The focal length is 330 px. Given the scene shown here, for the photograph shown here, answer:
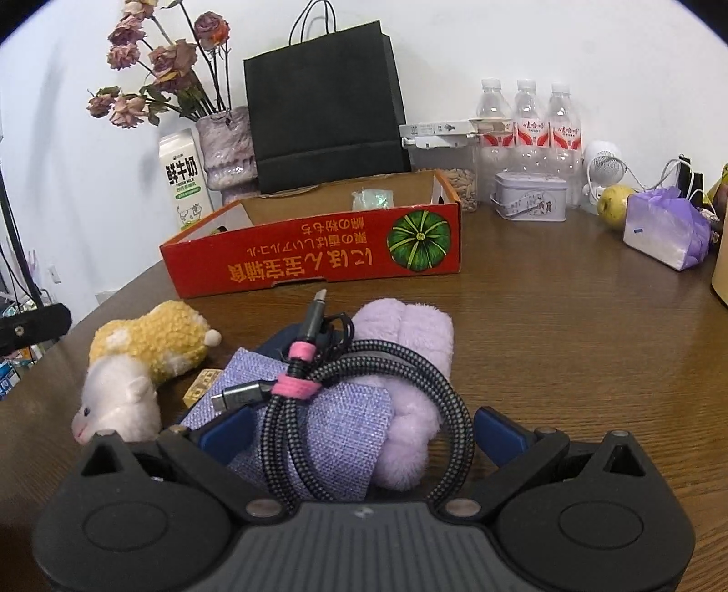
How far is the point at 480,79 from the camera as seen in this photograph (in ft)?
1.467

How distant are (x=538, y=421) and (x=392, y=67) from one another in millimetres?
545

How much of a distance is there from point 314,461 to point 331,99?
516mm

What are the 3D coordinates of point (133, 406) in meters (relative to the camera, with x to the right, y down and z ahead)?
(-0.137, 0.046, 0.163)

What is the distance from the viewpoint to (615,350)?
0.635 feet

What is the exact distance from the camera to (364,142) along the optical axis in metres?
0.467

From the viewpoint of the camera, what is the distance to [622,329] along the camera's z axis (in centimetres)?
21.1

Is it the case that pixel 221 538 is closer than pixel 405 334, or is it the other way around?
pixel 221 538

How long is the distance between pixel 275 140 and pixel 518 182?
0.396 metres

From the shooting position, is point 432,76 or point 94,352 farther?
point 432,76

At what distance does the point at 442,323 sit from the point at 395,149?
0.393 m

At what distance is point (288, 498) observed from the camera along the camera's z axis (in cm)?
10.8

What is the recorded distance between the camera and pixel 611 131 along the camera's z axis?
41.5 centimetres

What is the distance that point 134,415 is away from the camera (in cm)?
16.0

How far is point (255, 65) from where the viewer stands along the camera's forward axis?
1.395ft

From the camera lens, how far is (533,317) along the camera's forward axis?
9.57 inches

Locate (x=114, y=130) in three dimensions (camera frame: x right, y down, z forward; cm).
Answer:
(-71.5, -56.5, 63.9)

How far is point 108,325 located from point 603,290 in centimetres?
42.7

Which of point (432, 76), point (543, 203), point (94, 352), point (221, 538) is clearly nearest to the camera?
point (221, 538)

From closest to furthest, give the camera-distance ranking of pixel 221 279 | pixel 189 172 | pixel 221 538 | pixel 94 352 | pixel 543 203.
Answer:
pixel 221 538
pixel 94 352
pixel 221 279
pixel 543 203
pixel 189 172

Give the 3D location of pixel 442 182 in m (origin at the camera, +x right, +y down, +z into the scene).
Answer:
(0.098, -0.184, 0.392)

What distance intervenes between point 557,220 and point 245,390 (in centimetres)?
49.2

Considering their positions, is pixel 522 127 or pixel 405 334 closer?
pixel 405 334
